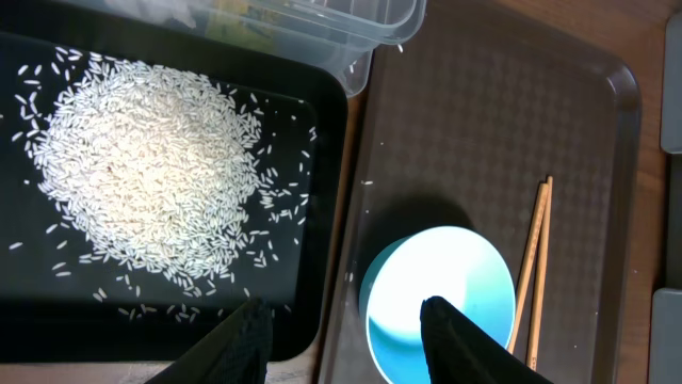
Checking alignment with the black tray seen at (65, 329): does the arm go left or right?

It's left for the black tray seen at (65, 329).

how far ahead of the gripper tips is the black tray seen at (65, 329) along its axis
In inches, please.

Around 3.1in forward.

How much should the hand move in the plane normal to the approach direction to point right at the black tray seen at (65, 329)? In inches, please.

Move the gripper 6.6in left and 3.7in down.

